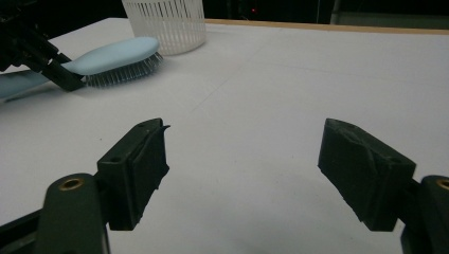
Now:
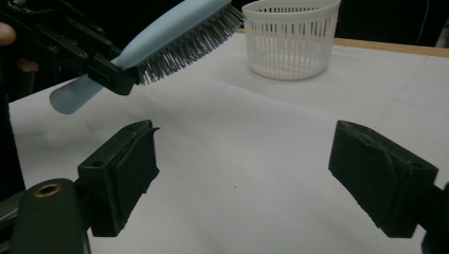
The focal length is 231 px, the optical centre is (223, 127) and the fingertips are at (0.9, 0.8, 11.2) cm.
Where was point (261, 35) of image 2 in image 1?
[141, 19]
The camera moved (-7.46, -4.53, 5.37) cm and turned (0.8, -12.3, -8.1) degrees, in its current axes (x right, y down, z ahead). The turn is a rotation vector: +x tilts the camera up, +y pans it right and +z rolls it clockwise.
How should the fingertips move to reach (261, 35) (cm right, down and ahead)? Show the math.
Same point in image 1: (141, 19)
Lens distortion: small
Without the rotation = (141, 19) rotated by (-0.8, 12.3, 8.1) degrees = (209, 21)
Disparity in x = 209 − 261 = -52 px
Pixels from centre = 209 − 223 = -14 px
Depth = (focal length × move right − pixels from centre × move ahead) ÷ disparity = (231 × (-7.46) − (-14) × 5.37) ÷ (-52) = (-1723.26 − (-75.18)) ÷ (-52) = -1648.08 ÷ (-52) = 31.7 cm
Right of the camera ≈ 5.1 cm
Down from the camera ≈ -12.8 cm
From the fingertips = (right, down, depth) − fingertips = (5.1, -12.8, 31.7) − (0.9, 0.8, 11.2) = (4.2, -13.6, 20.5) cm
Between the fingers? no
